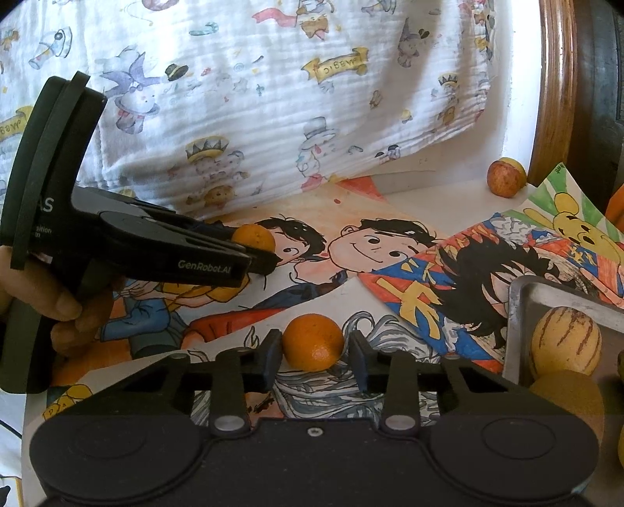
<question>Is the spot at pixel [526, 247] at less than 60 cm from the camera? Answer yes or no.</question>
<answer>yes</answer>
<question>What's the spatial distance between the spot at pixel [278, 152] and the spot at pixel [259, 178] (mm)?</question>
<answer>29 mm</answer>
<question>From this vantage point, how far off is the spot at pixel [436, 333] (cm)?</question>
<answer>17.4 cm</answer>
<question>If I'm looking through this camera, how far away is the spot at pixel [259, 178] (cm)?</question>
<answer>25.5 cm</answer>
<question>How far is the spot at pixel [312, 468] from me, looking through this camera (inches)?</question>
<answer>1.7 in</answer>
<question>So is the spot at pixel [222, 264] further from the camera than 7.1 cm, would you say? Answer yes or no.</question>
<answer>yes</answer>
